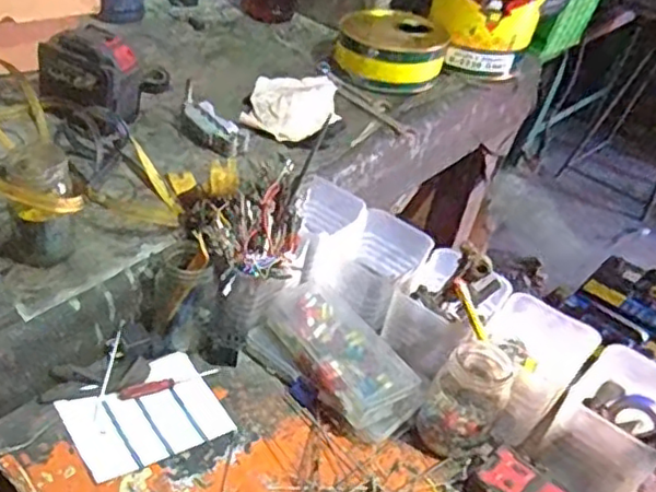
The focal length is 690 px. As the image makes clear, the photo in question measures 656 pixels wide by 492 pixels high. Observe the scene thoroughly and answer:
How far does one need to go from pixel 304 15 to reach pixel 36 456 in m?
0.93

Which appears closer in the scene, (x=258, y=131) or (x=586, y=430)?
(x=586, y=430)

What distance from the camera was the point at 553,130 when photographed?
7.207ft

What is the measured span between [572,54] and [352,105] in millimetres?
1154

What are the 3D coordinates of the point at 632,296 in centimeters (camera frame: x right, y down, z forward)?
(54.1, 10.0, 137.6)

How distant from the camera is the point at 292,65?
1121 mm

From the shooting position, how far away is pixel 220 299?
2.208 ft

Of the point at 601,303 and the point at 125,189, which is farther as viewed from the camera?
the point at 601,303

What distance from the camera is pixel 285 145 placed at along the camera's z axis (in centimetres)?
92.2

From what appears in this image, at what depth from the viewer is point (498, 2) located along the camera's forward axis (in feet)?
3.62

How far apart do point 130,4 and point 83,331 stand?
2.297 ft

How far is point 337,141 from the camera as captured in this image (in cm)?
93.6

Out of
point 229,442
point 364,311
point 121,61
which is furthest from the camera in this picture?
point 121,61

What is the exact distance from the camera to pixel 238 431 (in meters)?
0.62

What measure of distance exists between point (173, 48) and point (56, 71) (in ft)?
0.90

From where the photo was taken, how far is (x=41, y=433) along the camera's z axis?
575 mm

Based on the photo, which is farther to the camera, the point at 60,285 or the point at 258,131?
the point at 258,131

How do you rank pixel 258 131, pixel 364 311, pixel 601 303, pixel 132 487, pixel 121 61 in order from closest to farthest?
pixel 132 487, pixel 364 311, pixel 121 61, pixel 258 131, pixel 601 303

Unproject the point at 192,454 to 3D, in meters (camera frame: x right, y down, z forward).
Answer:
(-0.121, 0.187, 0.594)

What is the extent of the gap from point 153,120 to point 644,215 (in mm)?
1503

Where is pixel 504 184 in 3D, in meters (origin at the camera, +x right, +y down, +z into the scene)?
(0.472, -0.163, 2.060)

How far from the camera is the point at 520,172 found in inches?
82.13

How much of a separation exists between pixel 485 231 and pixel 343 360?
108.0 cm
